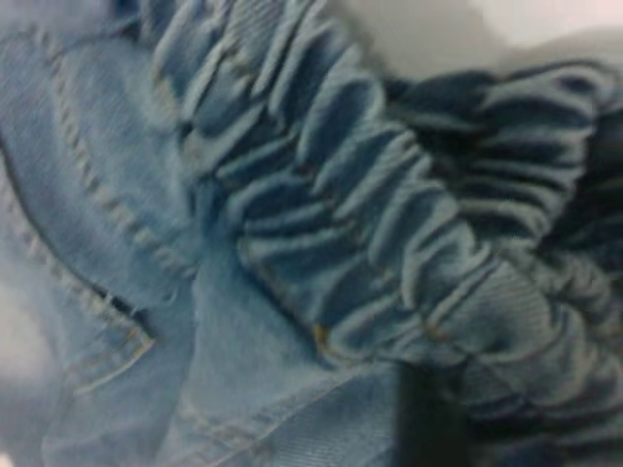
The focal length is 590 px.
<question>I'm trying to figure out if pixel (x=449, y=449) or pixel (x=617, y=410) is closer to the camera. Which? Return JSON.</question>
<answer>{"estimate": "pixel (x=449, y=449)"}</answer>
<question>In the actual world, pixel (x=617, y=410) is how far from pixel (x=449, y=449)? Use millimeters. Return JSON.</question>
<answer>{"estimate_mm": 55}</answer>
